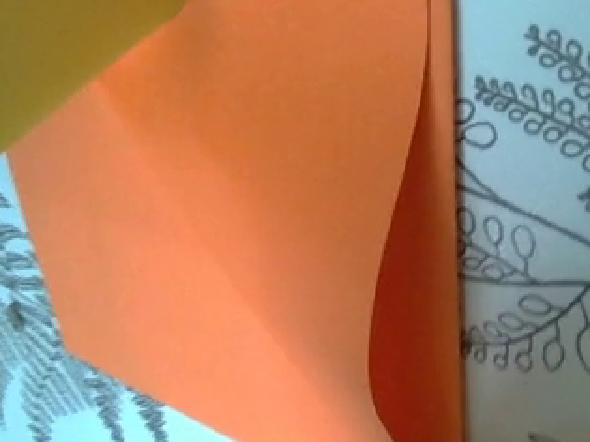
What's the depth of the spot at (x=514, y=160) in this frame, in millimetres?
approx. 64 mm
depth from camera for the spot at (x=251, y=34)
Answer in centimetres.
approx. 8.0 cm
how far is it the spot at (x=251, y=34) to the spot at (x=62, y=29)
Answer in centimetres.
approx. 1.9 cm
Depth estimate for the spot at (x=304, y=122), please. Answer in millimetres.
approx. 79 mm
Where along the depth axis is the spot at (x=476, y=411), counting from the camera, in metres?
approx. 0.077 m
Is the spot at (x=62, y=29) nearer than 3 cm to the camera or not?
no
